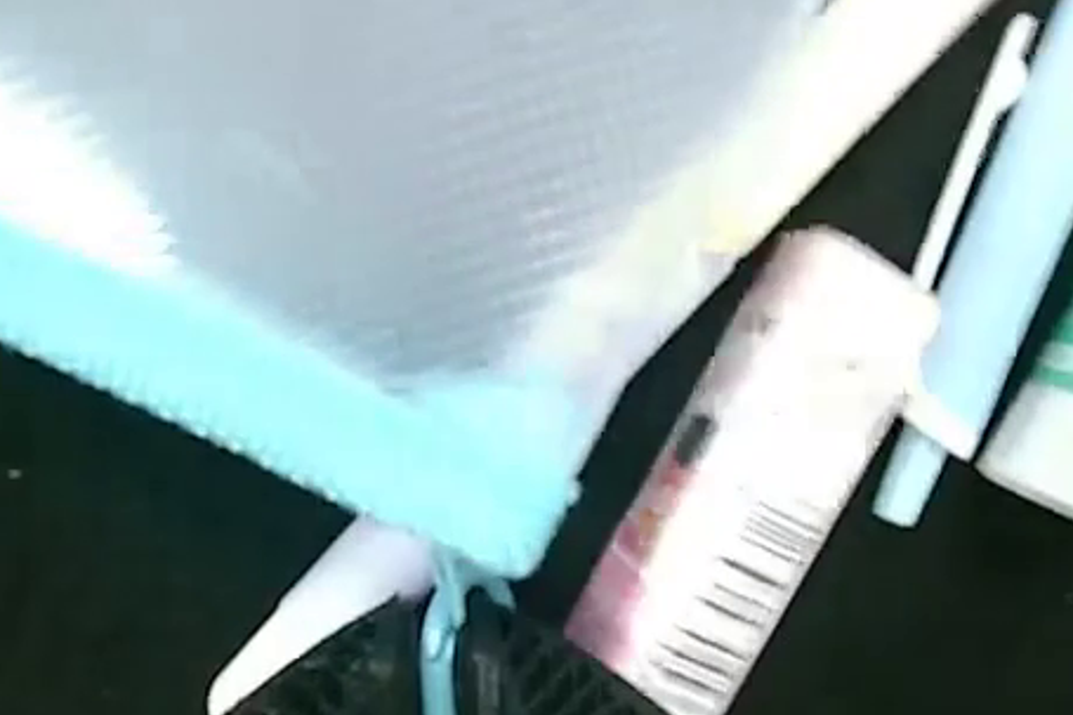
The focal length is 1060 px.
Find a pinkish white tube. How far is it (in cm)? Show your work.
Pixel: (762, 475)
Endpoints: (669, 429), (835, 520)
Size in pixels = √((835 − 669)² + (520 − 429)²) = 189 px
Physical size ≈ 2.1 cm
Depth = focal length × physical size ÷ size in pixels = 1060 × 2.1 ÷ 189 = 11.8 cm
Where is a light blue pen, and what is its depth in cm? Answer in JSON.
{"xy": [1019, 227], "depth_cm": 12.9}
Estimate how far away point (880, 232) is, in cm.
12.9
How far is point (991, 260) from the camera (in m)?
0.130
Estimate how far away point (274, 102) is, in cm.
12.1
